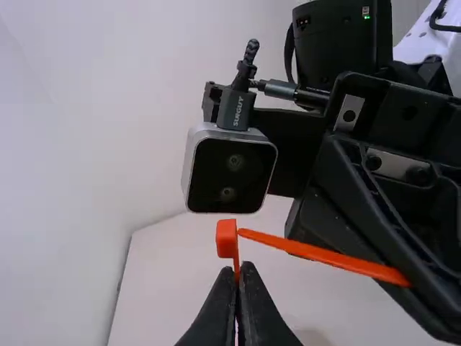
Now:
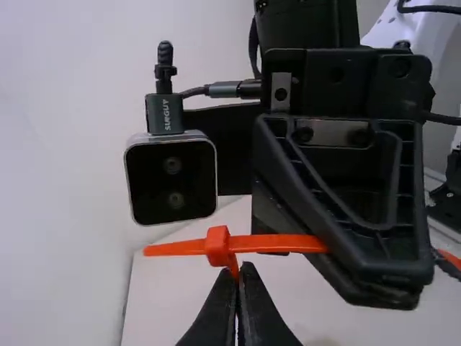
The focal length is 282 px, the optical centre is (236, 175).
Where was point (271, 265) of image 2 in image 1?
[267, 257]
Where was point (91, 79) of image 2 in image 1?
[111, 57]
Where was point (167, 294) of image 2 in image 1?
[163, 274]
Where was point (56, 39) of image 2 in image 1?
[82, 13]
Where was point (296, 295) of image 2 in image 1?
[289, 287]
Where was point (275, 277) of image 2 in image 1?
[270, 268]
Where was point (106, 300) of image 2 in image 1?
[103, 273]
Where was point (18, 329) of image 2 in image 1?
[24, 287]
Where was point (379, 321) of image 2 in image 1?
[366, 319]
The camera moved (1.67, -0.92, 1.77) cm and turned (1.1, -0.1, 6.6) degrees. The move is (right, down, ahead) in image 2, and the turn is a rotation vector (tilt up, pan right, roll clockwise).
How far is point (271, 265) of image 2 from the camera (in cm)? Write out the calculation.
Same point in image 1: (267, 257)
Lens distortion: small
With the camera's turn undone = (267, 257) rotated by (-1.1, 0.1, -6.6) degrees = (277, 259)
Shift in x = 277 - 271 = 6 px, too small to triangulate
Depth by eye ≈ 63.0 cm
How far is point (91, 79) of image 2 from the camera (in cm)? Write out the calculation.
Same point in image 1: (111, 57)
Lens distortion: small
With the camera's turn undone = (111, 57) rotated by (-1.1, 0.1, -6.6) degrees = (100, 78)
Shift in x = 100 - 91 = 9 px, too small to triangulate
Depth by eye ≈ 71.5 cm
